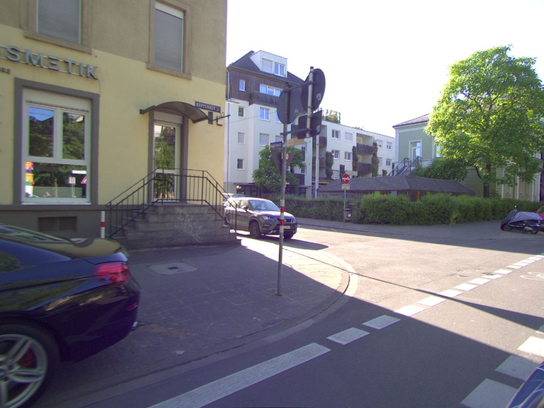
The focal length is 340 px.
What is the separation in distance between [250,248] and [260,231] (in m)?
3.67

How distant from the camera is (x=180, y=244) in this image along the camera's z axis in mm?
8750

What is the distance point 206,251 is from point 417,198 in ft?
53.9

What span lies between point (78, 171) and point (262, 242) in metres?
5.53

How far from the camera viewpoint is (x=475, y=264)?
799 cm

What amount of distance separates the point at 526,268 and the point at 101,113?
10.7 metres

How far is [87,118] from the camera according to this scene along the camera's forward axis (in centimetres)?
858

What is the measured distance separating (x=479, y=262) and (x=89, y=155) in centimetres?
1004

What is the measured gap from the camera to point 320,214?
80.1ft

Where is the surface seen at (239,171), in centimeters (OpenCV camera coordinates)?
(-361, -349, 3740)

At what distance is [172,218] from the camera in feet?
28.3

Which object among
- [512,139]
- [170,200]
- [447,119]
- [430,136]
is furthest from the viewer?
[430,136]

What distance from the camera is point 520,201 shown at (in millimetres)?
28370

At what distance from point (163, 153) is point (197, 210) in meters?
6.03

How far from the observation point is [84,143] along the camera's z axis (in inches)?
334

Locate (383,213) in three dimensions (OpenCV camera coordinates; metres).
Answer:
(6.65, 0.52, 20.07)

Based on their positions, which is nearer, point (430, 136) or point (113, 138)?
point (113, 138)

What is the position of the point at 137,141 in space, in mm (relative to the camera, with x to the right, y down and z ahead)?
(-3653, -1635, 9178)

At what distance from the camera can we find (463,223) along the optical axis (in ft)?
64.4

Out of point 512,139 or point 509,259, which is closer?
point 509,259

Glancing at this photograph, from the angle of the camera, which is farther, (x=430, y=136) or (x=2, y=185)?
(x=430, y=136)

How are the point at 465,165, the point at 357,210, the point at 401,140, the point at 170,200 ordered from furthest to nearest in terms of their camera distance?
1. the point at 401,140
2. the point at 465,165
3. the point at 357,210
4. the point at 170,200

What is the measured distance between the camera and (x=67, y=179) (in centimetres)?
879
